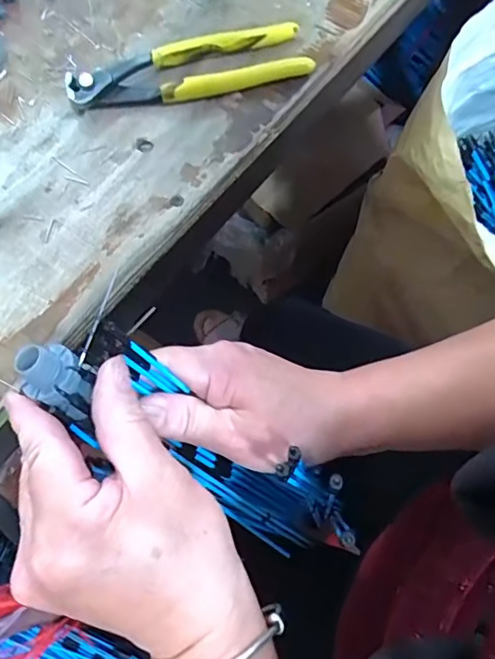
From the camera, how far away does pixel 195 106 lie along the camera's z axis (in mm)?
363

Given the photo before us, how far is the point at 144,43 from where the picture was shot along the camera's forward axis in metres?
0.386

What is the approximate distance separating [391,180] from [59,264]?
13.58 inches

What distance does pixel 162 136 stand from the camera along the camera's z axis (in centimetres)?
35.4

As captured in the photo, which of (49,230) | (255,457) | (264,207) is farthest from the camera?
(264,207)

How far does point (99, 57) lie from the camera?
386 mm

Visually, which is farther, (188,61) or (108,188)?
(188,61)

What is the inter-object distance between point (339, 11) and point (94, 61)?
186mm

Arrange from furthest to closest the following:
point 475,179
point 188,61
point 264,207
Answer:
1. point 264,207
2. point 475,179
3. point 188,61

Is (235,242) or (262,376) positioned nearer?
(262,376)

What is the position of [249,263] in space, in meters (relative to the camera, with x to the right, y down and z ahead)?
(0.003, -0.130, 1.035)

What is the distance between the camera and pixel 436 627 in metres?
0.241

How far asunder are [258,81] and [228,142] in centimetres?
5.3

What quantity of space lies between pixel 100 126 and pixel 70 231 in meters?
0.085

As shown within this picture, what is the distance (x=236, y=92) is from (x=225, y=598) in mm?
311

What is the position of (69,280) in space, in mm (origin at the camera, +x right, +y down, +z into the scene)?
(-105, -29, 310)

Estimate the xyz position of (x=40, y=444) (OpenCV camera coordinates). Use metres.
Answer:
(-0.077, 0.043, 0.196)

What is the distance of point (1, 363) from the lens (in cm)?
28.8

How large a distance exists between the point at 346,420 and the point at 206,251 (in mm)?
786

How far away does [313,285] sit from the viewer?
1208mm

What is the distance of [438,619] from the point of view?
0.797 ft

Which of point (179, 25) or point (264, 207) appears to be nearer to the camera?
point (179, 25)

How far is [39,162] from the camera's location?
1.142 feet
